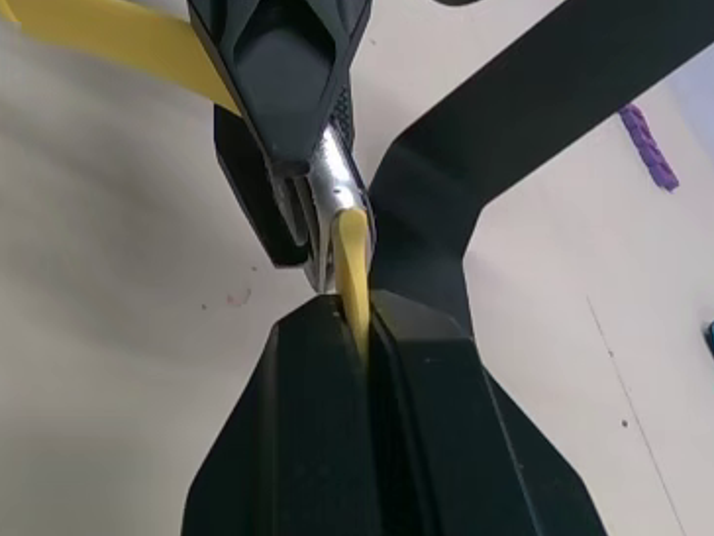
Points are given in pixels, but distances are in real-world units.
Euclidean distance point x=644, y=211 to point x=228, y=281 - 16.0 in.
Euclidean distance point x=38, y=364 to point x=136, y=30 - 3.1 in.
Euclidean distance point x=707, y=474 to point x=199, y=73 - 13.4 in.
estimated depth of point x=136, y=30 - 4.9 in.
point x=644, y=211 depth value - 21.7 in.
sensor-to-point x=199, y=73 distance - 4.9 in.
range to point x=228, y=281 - 8.6 in.
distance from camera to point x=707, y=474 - 15.0 in.
